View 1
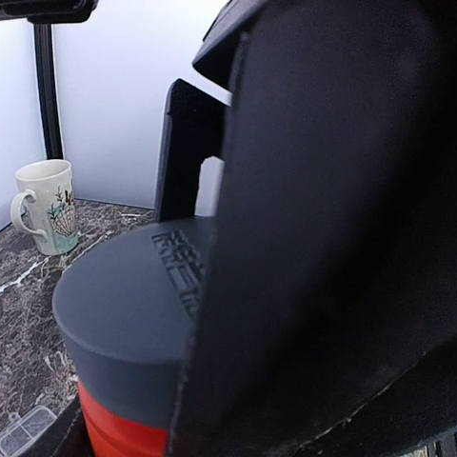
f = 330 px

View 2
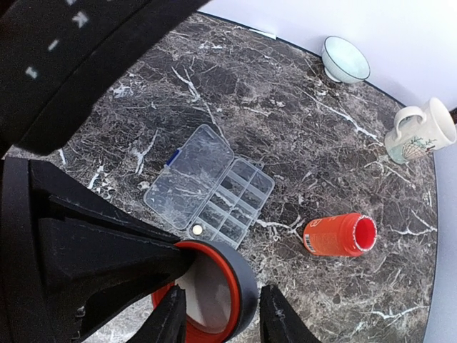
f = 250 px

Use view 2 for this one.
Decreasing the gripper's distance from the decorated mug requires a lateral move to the right.
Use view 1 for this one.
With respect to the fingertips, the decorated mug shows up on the left side of the frame.
